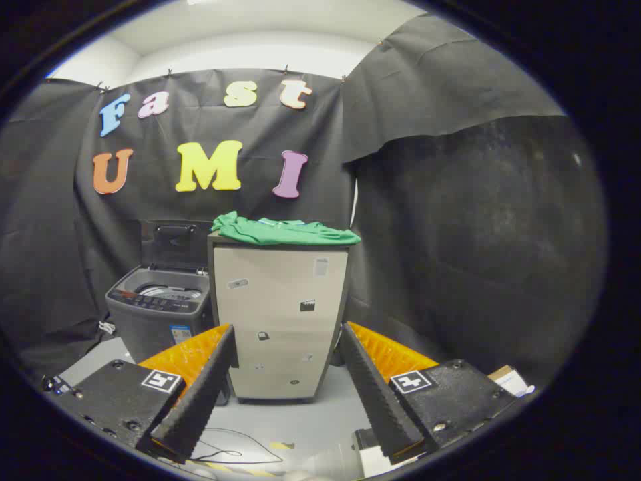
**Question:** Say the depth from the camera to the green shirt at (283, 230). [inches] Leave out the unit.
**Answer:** 22.2

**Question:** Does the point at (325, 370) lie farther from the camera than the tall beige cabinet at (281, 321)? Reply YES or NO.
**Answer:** YES

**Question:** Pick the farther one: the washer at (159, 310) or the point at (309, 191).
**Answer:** point at (309, 191)

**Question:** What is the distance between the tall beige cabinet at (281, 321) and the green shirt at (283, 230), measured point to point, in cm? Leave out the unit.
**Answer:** 29.4

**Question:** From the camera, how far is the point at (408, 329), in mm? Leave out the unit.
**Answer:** 764

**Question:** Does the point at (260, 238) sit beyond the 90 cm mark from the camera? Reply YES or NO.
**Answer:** NO

